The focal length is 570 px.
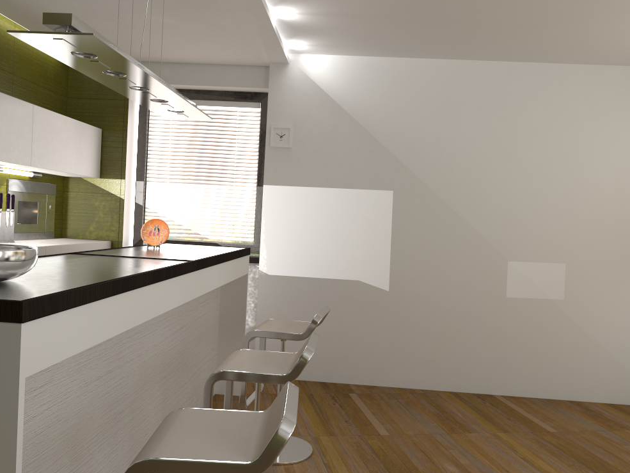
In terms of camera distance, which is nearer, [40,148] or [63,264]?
[63,264]

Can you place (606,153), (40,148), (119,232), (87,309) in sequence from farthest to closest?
(119,232) > (606,153) > (40,148) > (87,309)

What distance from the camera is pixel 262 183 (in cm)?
509

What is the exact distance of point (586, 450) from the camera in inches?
142

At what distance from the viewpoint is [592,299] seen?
15.2ft

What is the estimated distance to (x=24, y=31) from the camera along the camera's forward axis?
2055mm

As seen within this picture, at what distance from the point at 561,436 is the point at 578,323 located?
115cm

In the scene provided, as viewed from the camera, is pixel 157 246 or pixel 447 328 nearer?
pixel 157 246

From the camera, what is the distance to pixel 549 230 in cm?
465

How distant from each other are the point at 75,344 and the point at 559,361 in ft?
13.5

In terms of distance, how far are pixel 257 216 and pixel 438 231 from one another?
1596 millimetres

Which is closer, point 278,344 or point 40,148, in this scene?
point 40,148

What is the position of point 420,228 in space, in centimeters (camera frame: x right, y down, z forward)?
(88, -7, 473)

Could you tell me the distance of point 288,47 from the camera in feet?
15.1

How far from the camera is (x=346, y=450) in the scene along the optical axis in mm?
3406

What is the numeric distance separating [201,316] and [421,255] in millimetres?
1920

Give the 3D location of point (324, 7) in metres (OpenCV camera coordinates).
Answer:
(0.06, -1.49, 3.69)

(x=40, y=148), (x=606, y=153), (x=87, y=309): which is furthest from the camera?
(x=606, y=153)

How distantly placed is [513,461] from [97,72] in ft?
10.2

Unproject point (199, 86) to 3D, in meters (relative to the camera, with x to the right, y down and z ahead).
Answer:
(-1.01, -1.31, 4.99)

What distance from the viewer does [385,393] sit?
181 inches

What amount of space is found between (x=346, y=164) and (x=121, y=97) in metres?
2.07

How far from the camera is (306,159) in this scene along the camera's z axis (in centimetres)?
478
